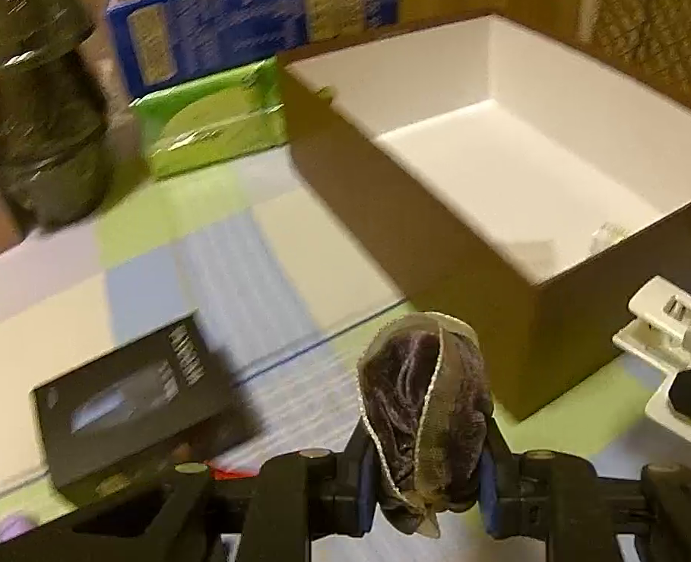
more distant of point 400,92 / point 225,270 ... point 400,92
point 515,450 to point 621,192 dist ... 287 mm
point 26,449 camera distance ... 347 mm
